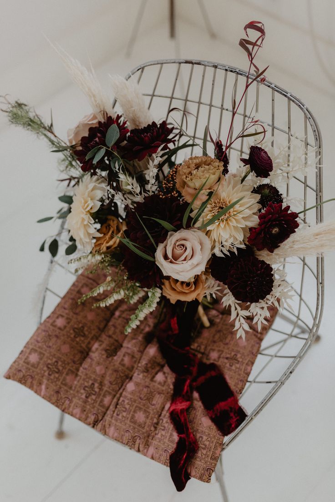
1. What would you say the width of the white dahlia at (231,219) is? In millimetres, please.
98 millimetres
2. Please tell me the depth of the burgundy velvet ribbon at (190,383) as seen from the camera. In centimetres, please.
98.0 centimetres
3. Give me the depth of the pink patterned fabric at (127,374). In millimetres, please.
1018 millimetres
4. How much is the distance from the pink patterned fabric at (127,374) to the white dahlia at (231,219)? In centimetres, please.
36.9 centimetres
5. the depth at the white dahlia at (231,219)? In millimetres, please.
777 millimetres
